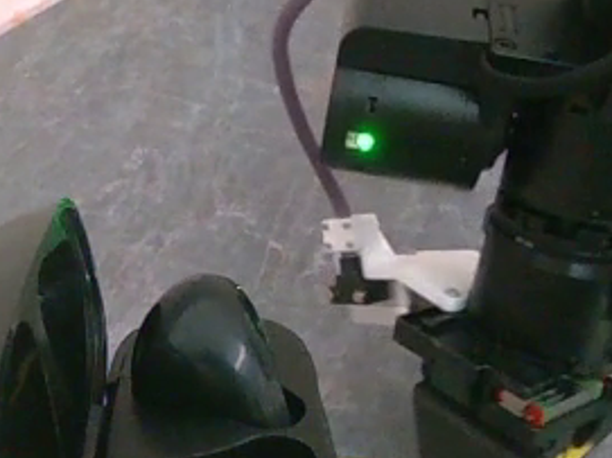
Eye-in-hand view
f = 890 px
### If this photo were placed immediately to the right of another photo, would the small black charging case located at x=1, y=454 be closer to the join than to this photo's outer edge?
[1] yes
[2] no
[1] yes

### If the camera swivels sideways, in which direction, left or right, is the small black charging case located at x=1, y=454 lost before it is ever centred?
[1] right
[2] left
[1] right

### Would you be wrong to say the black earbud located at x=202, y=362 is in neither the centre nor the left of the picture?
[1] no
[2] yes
[2] yes

